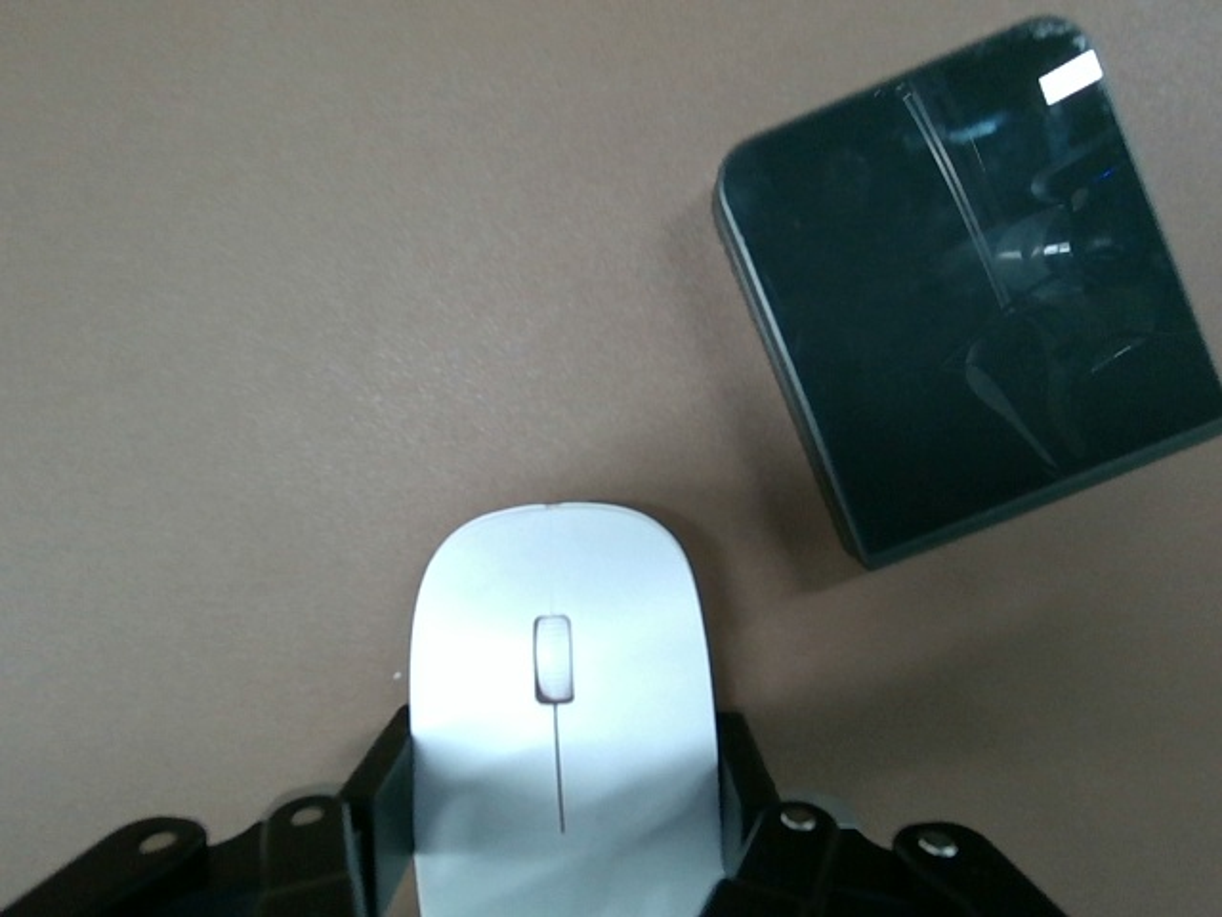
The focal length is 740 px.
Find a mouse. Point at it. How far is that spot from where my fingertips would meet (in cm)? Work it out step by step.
Where the fingertips would meet: at (570, 746), depth ≈ 16.4 cm
Mouse: at (562, 679), depth ≈ 14.0 cm
Forward = object depth - fingertip depth = 14.0 - 16.4 = -2.4 cm
Right of the fingertips ≈ 0.0 cm
Down from the fingertips ≈ -2.2 cm
Total distance = √(forward² + right² + down²) = √((-2.4)² + 0.0² + (-2.2)²) = 3.3 cm
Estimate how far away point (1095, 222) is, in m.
0.129
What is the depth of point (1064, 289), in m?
0.129
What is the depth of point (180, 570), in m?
0.161
